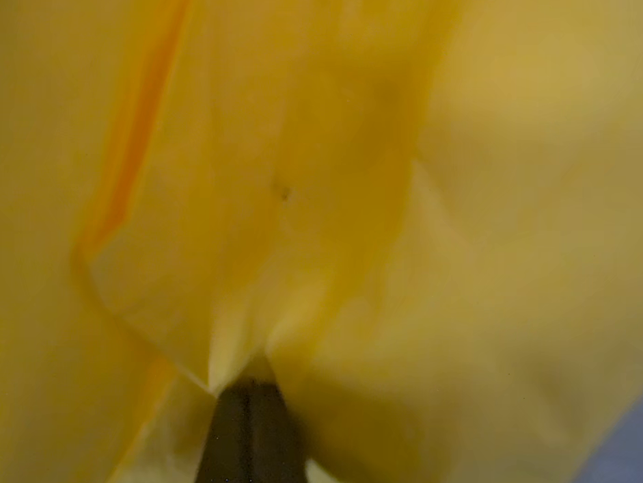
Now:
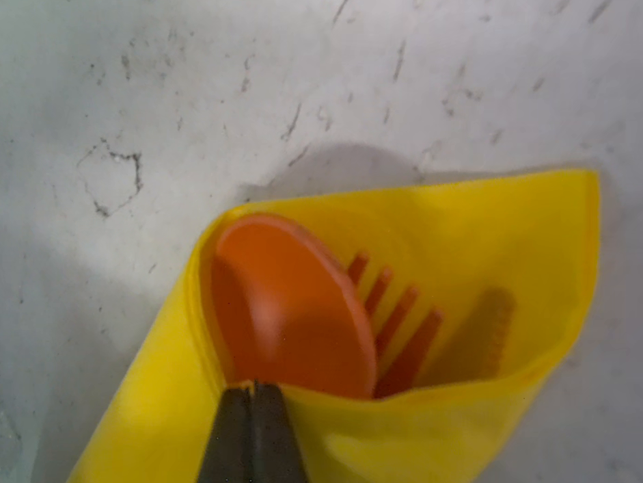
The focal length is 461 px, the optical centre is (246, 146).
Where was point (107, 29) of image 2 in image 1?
out of view
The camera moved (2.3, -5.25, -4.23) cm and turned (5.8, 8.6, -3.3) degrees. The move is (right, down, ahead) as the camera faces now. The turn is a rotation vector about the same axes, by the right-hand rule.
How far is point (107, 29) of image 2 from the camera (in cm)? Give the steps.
Same point in image 1: out of view, so can't triangulate
Depth ≈ 13.2 cm
